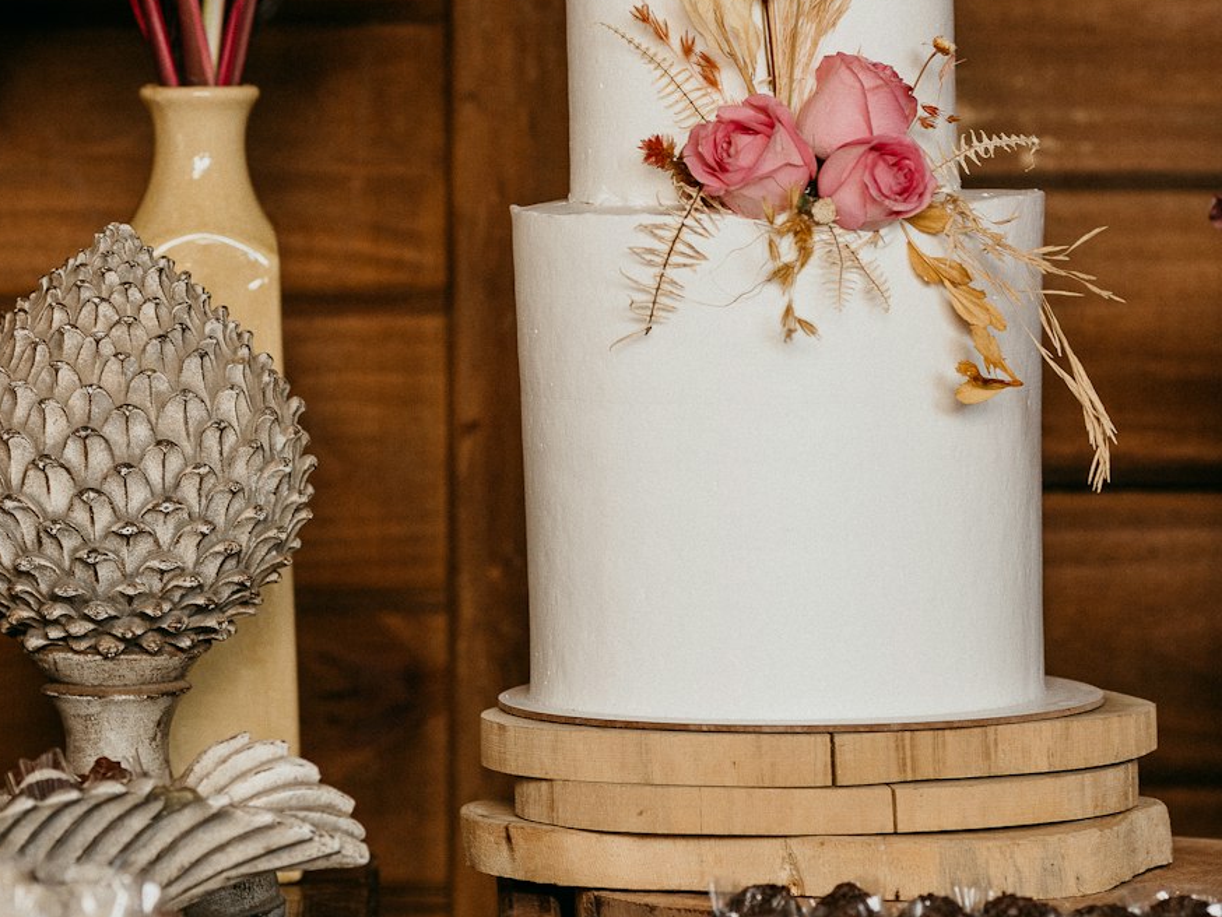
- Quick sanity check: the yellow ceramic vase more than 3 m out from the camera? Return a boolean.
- false
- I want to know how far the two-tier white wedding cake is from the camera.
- 1.28 m
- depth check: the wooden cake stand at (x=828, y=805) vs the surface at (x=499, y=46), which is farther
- the surface at (x=499, y=46)
